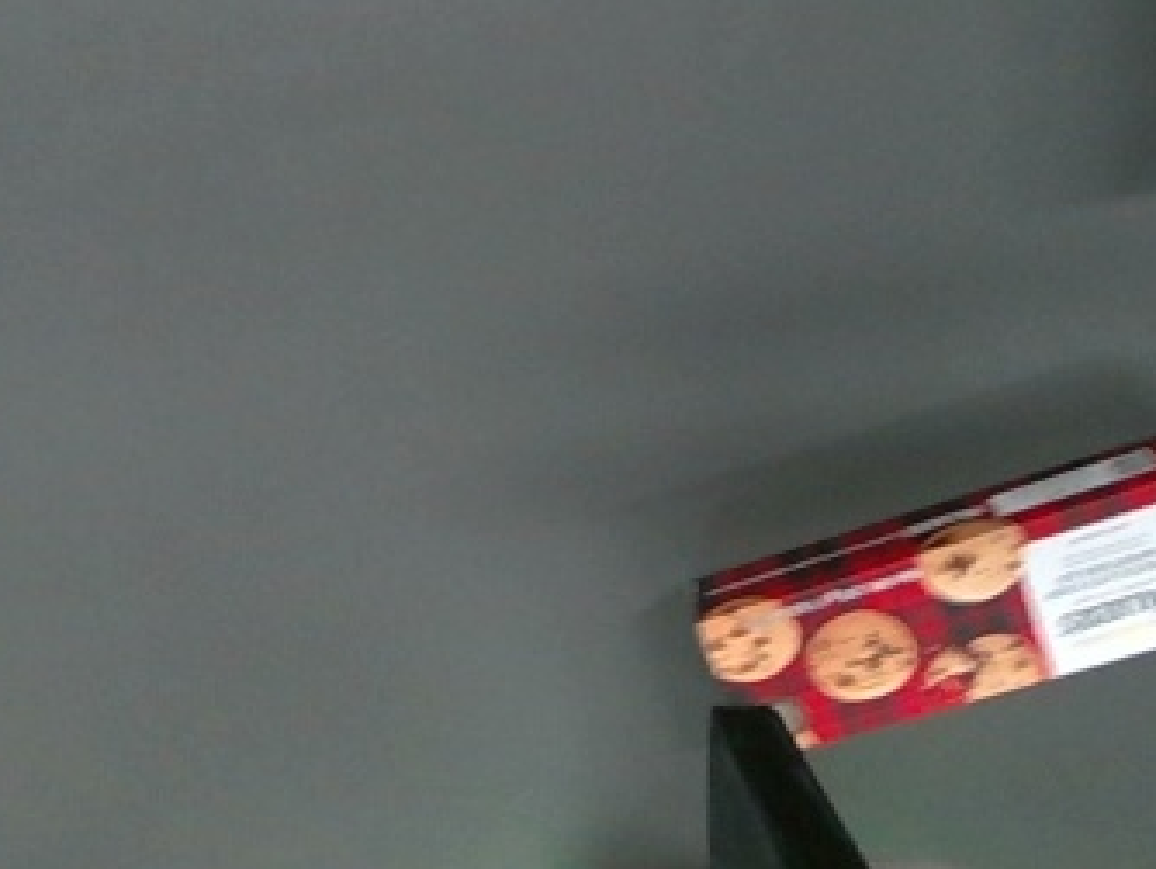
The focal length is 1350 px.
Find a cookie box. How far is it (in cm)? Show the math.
Position in the image: (1098, 559)
Edge pixels: (947, 503), (1004, 695)
Size in pixels = sqrt((1004 - 947)^2 + (695 - 503)^2) = 200 px
Physical size ≈ 7.6 cm
Distance = focal length * physical size / size in pixels = 1350 * 7.6 / 200 = 51.3 cm
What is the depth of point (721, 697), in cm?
57.4
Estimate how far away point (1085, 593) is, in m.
0.51
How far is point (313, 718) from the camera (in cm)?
58.2
